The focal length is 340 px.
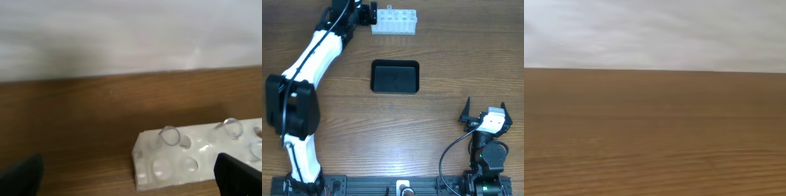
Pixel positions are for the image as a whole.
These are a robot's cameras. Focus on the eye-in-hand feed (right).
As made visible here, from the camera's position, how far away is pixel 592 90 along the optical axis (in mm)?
555

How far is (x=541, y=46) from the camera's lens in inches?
23.64

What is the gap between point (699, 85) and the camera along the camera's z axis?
1.985 feet

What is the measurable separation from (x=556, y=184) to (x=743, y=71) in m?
0.446

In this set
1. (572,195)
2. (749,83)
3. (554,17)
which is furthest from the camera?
(749,83)

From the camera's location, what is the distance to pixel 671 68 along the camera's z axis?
65.0 centimetres

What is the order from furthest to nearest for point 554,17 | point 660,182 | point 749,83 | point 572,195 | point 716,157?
point 749,83 > point 554,17 > point 716,157 > point 660,182 > point 572,195

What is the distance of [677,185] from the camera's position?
369 mm

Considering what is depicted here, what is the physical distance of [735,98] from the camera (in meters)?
0.566

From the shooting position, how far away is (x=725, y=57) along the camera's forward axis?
0.654m

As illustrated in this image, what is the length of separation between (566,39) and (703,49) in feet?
0.805

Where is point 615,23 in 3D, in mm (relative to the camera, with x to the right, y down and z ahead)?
(-65, -127, 597)

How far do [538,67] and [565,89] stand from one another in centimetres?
9.6

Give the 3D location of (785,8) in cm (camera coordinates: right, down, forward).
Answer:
(24.1, -16.4, 61.8)

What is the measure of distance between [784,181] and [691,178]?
112mm

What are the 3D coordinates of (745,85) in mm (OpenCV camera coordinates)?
(169, -23, 620)

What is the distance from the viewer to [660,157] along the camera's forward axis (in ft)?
1.350

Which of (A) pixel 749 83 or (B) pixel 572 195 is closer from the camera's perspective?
(B) pixel 572 195

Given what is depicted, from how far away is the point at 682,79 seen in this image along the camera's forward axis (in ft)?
2.042

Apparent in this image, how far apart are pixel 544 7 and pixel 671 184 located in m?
0.371

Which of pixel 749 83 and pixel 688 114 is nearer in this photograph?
pixel 688 114

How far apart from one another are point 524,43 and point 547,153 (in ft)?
0.856
